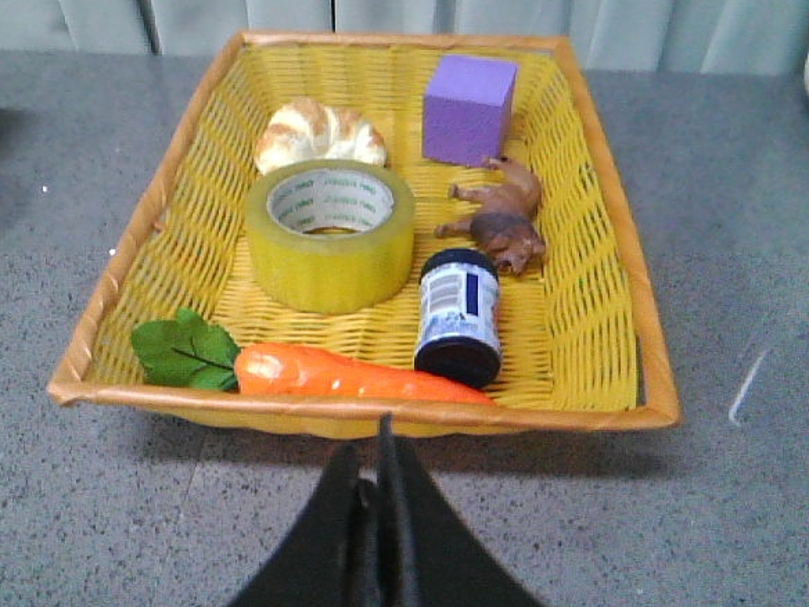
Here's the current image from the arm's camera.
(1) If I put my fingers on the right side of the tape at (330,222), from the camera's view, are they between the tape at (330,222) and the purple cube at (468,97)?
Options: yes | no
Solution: yes
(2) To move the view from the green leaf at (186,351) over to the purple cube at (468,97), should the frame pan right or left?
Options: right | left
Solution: right
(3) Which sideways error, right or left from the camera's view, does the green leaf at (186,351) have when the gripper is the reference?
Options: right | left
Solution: left
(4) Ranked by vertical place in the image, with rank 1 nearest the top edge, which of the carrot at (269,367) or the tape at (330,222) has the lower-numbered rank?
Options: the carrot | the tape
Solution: the tape
